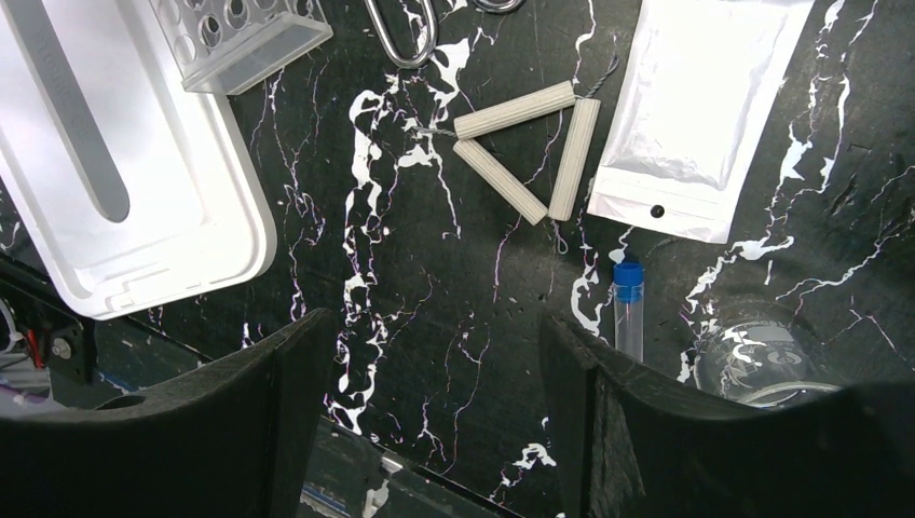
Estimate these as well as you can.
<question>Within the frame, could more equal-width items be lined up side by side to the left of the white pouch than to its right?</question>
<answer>yes</answer>
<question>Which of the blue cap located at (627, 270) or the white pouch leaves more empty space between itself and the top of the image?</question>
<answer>the blue cap</answer>
